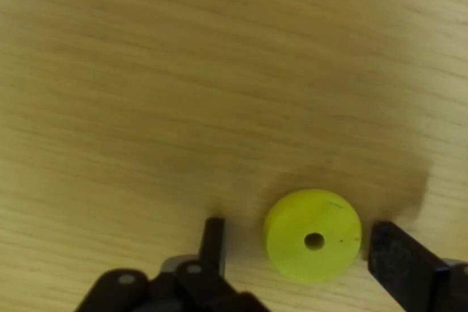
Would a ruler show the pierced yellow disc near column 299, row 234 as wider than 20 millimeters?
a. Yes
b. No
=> a
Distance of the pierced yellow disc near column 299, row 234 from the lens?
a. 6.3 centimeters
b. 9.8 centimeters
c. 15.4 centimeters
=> c
